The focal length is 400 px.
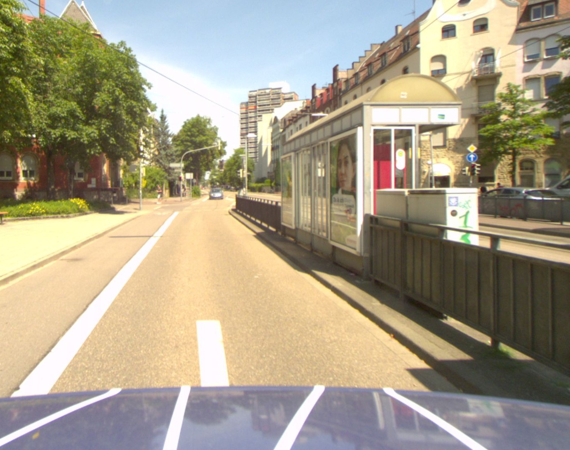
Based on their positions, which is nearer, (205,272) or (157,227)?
(205,272)

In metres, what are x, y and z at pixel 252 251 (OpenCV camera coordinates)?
(-0.91, 0.66, 10.07)

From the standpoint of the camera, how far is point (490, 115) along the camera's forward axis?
38.0 m

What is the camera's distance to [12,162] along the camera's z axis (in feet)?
98.9

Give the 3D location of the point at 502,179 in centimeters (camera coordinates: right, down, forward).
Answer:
(1848, -436, 4121)

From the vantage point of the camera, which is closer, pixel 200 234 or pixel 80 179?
pixel 200 234

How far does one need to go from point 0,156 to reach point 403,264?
35.9 metres

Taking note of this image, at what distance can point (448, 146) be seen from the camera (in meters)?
42.3

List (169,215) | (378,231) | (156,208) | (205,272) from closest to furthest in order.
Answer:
(378,231), (205,272), (169,215), (156,208)

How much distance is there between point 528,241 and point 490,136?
27.9m

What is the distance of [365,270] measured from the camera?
242 inches

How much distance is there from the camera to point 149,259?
871cm

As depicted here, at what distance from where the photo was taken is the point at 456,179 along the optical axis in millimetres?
42450

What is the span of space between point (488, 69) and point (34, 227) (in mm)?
40770

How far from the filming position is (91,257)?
28.9 ft

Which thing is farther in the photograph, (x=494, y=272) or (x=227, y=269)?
(x=227, y=269)

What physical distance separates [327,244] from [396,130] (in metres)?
2.51

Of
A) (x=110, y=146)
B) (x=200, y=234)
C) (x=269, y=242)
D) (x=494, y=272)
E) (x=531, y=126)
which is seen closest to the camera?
(x=494, y=272)

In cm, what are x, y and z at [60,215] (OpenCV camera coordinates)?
(-1006, -35, 1594)

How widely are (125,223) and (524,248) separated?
44.5ft

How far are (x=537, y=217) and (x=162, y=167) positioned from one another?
36.8 metres

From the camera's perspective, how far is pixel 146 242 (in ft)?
37.4

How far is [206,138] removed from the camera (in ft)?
188
